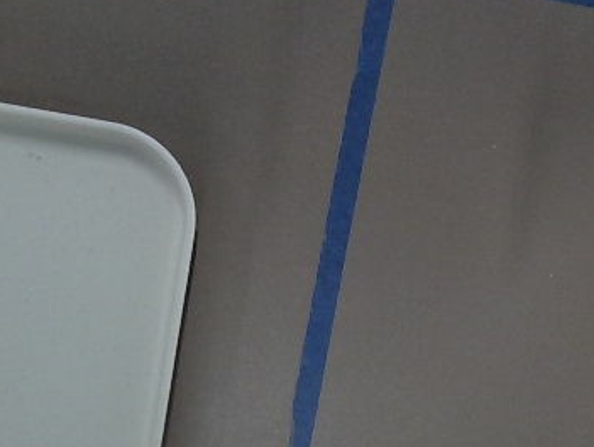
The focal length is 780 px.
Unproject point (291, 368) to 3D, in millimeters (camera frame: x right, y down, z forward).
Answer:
(-2, 58, 312)

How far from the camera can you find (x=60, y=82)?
305 millimetres

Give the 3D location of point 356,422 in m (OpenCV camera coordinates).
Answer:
(0.024, 0.081, 0.313)

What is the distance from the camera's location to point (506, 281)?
0.308m

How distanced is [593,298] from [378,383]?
0.303ft

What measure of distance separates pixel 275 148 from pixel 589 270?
0.134 m

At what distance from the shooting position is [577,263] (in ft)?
1.007

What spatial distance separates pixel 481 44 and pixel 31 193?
0.599 feet

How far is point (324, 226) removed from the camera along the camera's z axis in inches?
12.11

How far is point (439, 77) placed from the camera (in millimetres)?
303

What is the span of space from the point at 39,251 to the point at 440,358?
0.164 meters

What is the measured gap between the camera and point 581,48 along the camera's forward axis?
0.989ft

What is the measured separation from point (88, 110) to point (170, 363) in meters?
0.103

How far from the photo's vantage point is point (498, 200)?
306 mm

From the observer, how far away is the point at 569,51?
302 millimetres

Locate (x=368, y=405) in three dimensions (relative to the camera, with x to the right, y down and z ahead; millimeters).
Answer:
(29, 74, 312)

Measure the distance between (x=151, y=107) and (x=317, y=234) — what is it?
8.0cm

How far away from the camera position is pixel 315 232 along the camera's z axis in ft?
1.010
